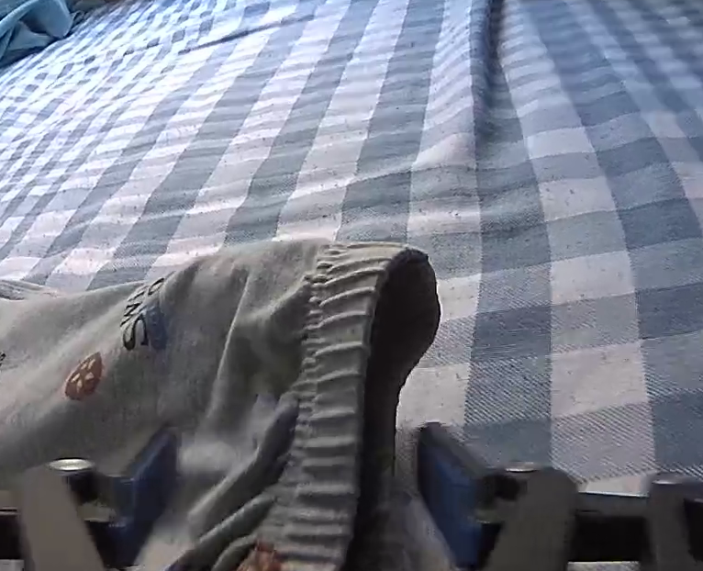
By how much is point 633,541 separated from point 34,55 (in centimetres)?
101.5

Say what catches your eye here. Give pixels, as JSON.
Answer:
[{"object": "bunched waistband", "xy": [335, 374]}]

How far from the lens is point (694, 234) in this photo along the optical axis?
0.860ft

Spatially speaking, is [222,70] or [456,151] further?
[222,70]

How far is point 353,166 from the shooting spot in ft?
1.229

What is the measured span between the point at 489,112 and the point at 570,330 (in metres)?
0.183

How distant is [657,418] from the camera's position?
0.202 m

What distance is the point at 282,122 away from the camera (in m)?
0.447

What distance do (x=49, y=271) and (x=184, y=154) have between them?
12.7 cm

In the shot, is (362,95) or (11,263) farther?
(362,95)

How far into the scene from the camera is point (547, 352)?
0.237 m

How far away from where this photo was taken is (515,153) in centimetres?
34.4

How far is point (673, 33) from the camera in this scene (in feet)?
1.365

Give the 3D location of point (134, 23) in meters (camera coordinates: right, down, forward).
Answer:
(-0.283, -0.347, 0.830)

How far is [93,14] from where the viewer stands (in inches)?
38.24

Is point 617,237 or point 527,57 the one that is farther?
point 527,57

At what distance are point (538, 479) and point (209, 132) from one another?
1.371 ft

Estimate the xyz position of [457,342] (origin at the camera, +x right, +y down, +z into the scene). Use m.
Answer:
(0.039, 0.021, 0.253)
